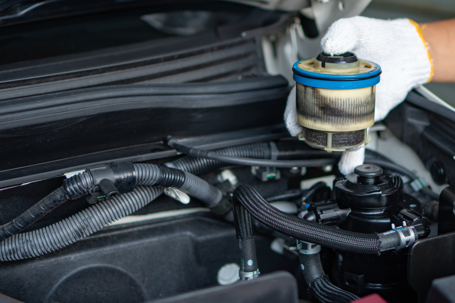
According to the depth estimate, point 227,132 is 725mm from the camera.
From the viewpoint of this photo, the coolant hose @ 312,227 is 590mm away.
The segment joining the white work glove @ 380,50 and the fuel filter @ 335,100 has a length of 156mm.
